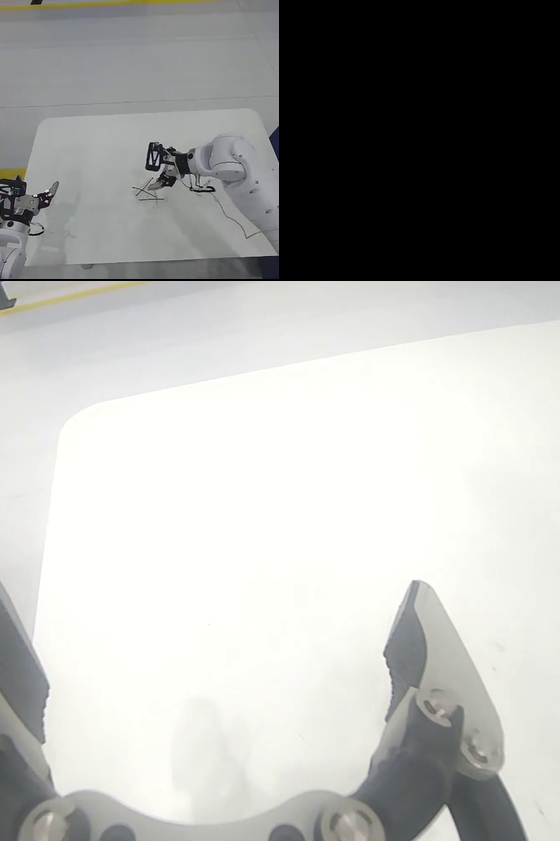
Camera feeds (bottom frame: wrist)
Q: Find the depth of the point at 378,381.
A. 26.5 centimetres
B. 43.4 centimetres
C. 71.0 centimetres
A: B
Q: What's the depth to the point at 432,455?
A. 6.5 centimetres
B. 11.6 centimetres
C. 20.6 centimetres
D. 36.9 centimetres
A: D
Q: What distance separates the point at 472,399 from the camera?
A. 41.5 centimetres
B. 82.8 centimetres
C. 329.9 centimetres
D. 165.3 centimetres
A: A
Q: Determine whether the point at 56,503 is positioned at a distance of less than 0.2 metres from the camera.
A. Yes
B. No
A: B
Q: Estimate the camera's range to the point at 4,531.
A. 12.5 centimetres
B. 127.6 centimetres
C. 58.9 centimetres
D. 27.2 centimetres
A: B
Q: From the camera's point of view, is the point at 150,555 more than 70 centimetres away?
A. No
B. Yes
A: A
